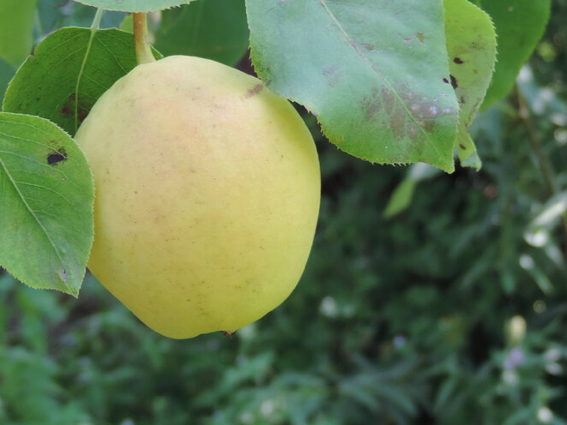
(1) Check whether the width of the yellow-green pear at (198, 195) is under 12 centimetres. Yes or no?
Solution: Yes.
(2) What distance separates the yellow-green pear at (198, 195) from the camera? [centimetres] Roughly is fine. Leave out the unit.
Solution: 33
